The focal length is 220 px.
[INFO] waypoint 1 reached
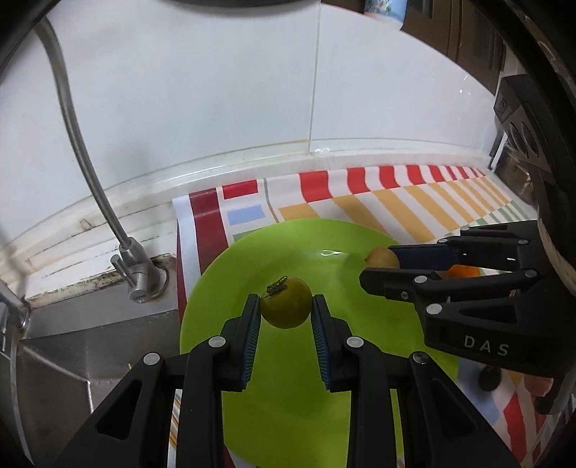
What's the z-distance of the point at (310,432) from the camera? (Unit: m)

Around 0.10 m

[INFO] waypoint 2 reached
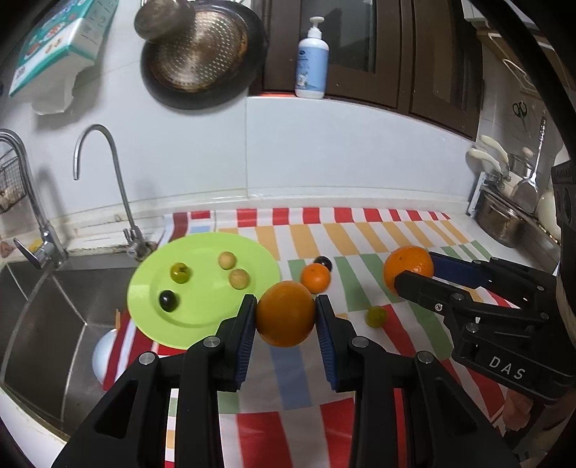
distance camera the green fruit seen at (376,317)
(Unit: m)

Around 0.24 m

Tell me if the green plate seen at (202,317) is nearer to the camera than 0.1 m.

No

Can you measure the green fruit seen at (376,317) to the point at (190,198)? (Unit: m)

Around 0.40 m

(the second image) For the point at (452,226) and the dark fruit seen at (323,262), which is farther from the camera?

The point at (452,226)

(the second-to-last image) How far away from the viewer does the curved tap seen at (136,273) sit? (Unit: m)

Around 0.16 m

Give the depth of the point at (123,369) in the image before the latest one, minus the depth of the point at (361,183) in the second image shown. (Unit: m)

-0.34 m

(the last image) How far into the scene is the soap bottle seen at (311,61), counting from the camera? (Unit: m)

Around 0.31 m

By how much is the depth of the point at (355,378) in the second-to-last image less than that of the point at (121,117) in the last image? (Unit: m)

0.23 m

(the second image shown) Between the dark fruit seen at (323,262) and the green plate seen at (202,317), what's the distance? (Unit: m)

Around 0.18 m

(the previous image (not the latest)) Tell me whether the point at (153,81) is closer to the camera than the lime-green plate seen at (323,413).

No

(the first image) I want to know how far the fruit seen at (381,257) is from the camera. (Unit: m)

Around 0.14 m

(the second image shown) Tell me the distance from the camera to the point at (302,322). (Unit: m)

Around 0.10 m

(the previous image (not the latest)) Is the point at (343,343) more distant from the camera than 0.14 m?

No

